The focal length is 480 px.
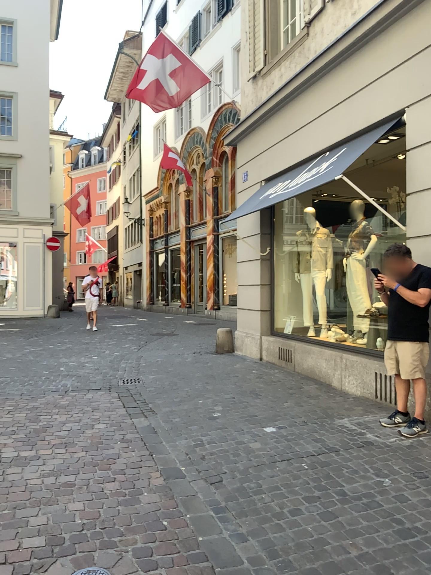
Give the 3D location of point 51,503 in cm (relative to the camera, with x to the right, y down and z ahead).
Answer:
(-95, 126, 279)

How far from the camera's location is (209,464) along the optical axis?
342 centimetres

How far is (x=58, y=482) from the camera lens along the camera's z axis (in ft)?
10.1

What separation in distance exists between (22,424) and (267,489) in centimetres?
242

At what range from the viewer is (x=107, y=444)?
12.4 ft

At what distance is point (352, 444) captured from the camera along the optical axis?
12.1ft

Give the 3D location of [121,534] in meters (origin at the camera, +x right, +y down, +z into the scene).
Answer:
(-0.49, 1.27, 2.47)

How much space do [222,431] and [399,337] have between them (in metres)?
1.67

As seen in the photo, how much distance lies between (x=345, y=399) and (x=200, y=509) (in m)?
2.64

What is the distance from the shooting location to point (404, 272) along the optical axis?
156 inches

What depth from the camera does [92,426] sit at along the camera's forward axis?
4242mm

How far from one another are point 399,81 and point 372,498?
3696 mm

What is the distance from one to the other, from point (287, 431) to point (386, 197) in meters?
2.33

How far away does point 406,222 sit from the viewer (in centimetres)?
443

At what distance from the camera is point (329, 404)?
4.82 meters

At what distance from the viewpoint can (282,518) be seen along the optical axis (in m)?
2.64

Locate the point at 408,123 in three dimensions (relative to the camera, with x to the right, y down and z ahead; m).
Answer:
(1.75, -1.48, 4.40)
